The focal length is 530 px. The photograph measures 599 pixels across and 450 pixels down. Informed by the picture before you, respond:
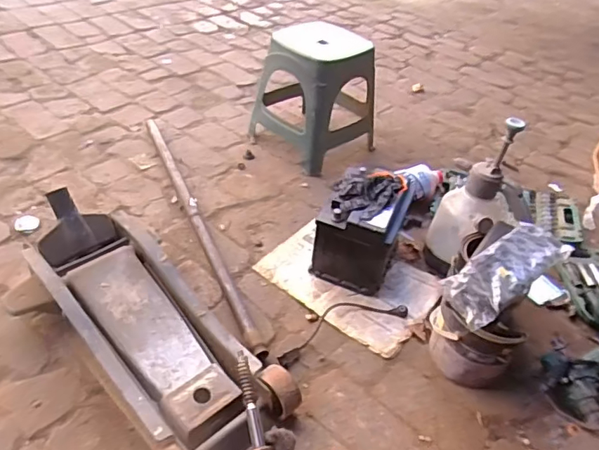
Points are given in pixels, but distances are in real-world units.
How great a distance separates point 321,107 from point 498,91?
0.864 m

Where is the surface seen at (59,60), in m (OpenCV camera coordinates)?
(-0.830, -0.567, 1.818)

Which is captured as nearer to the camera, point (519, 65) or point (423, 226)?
point (423, 226)

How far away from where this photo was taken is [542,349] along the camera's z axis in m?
1.120

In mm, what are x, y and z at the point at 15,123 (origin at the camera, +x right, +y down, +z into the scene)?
(-821, -294, 1523)

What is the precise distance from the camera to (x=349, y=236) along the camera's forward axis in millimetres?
1082

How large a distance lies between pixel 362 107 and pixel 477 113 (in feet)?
1.559

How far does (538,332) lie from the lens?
1.149m

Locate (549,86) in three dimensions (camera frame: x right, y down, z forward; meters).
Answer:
(0.914, -0.504, 1.922)

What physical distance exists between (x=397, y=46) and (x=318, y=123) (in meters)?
0.903

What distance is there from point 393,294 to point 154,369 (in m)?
0.547

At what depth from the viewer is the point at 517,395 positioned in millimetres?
989

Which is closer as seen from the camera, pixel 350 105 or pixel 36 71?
pixel 350 105

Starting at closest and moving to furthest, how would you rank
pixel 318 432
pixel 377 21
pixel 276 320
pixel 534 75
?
pixel 318 432
pixel 276 320
pixel 534 75
pixel 377 21

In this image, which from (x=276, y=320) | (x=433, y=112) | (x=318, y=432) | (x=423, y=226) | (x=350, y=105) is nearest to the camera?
(x=318, y=432)

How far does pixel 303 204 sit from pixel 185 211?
0.304 metres

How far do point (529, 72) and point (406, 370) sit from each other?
1.412 m

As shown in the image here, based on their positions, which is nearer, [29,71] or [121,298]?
[121,298]

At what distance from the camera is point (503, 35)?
2.195 metres

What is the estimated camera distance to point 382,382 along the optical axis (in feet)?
3.309

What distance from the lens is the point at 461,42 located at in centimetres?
215.2

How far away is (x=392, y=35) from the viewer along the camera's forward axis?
2.179 metres

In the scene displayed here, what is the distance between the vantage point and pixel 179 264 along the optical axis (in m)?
1.176
